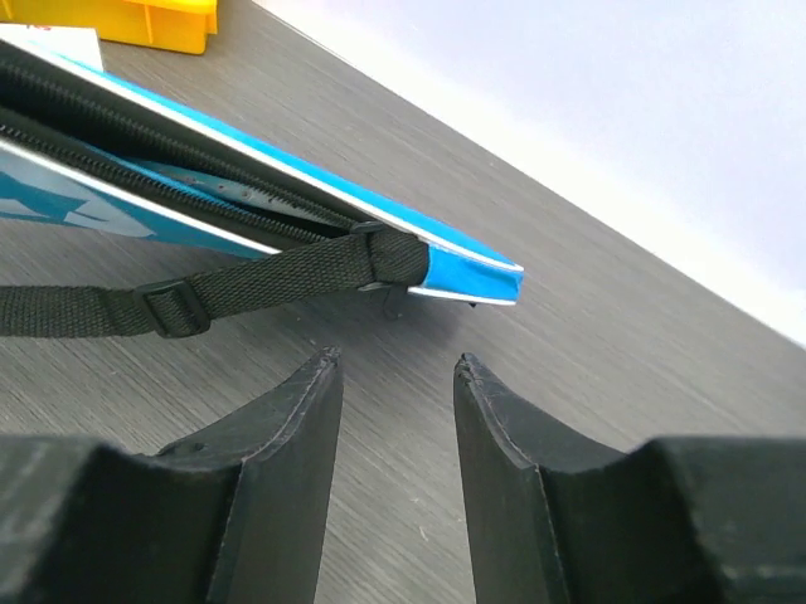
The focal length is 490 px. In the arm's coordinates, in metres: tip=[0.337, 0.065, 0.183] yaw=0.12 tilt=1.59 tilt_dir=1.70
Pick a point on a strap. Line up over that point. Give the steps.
Strap: pixel (174, 308)
Where the gripper would land: (323, 526)
Error right in the image: about -0.075 m
Error up in the image: about 0.028 m
Image right, in the arm's axes = (cos(yaw), sin(yaw)) = (cos(0.12), sin(0.12)) = (0.993, 0.120)
Image up, in the arm's axes = (-sin(yaw), cos(yaw)) = (-0.120, 0.993)
Move = error right * image right + error up * image up = -0.075 * (0.993, 0.120) + 0.028 * (-0.120, 0.993) = (-0.078, 0.019) m
New position = tip + move = (0.337, 0.065) + (-0.078, 0.019) = (0.259, 0.084) m
Distance to move = sqrt((-0.078)^2 + 0.019^2) = 0.080 m
Lined up before the move (within 0.02 m)? 0.080 >= 0.02, so no
